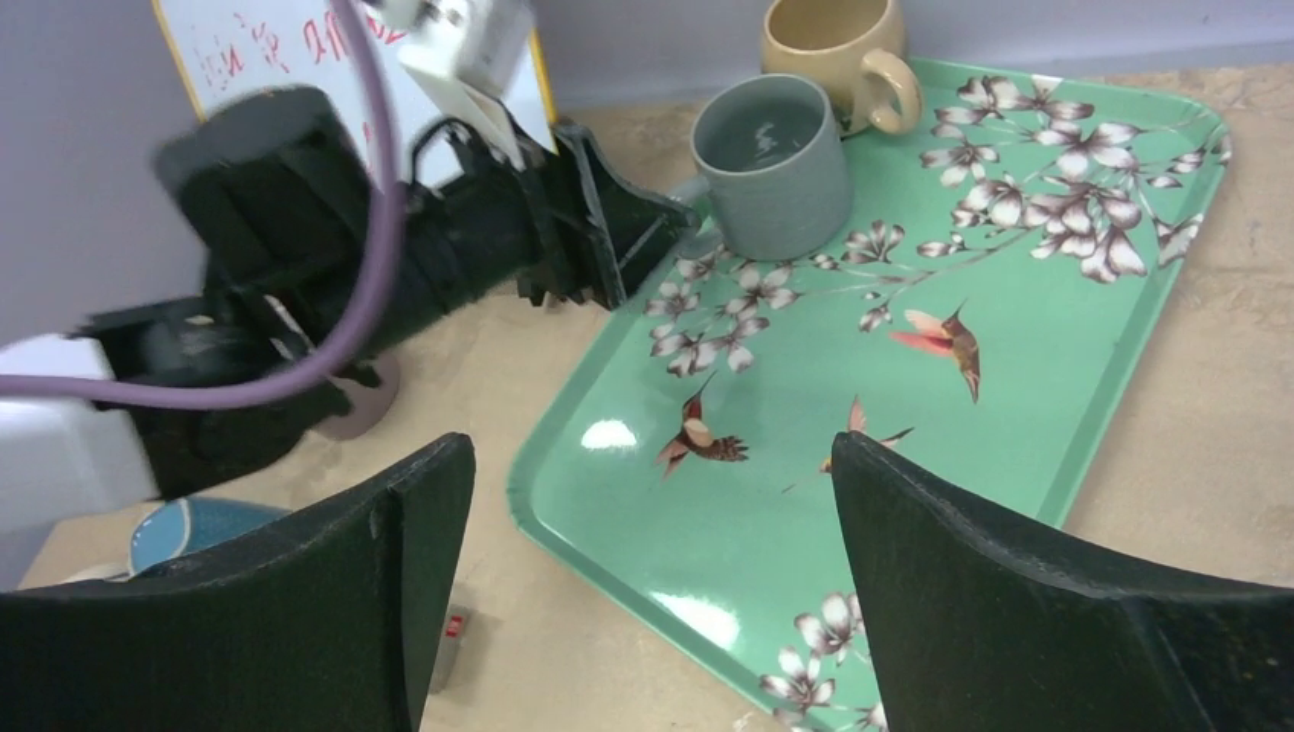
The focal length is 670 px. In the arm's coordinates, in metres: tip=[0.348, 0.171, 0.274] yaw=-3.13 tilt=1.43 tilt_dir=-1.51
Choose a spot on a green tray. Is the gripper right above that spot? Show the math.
Green tray: at (1030, 206)
Going straight down, the gripper lands at: (818, 629)
Error right in the image ~ 0.169 m
Error up in the image ~ 0.247 m
Image right, in the arm's axes = (cos(yaw), sin(yaw)) = (cos(-3.13), sin(-3.13)) = (-1.000, -0.012)
Image up, in the arm's axes = (-sin(yaw), cos(yaw)) = (0.012, -1.000)
Move = error right * image right + error up * image up = 0.169 * (-1.000, -0.012) + 0.247 * (0.012, -1.000) = (-0.166, -0.249) m
Target = tip + move = (0.348, 0.171) + (-0.166, -0.249) = (0.182, -0.078) m
Length of the move = sqrt((-0.166)**2 + (-0.249)**2) = 0.299 m
Lined up (within 0.02 m)? 0.299 >= 0.02, so no
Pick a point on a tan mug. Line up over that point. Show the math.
Tan mug: at (820, 29)
Going straight down, the gripper lands at: (818, 629)
Error right in the image ~ 0.062 m
Error up in the image ~ 0.390 m
Image right, in the arm's axes = (cos(yaw), sin(yaw)) = (cos(-3.13), sin(-3.13)) = (-1.000, -0.012)
Image up, in the arm's axes = (-sin(yaw), cos(yaw)) = (0.012, -1.000)
Move = error right * image right + error up * image up = 0.062 * (-1.000, -0.012) + 0.390 * (0.012, -1.000) = (-0.057, -0.391) m
Target = tip + move = (0.348, 0.171) + (-0.057, -0.391) = (0.291, -0.220) m
Length of the move = sqrt((-0.057)**2 + (-0.391)**2) = 0.395 m
Lined up before the move (within 0.02 m)? 0.395 >= 0.02, so no
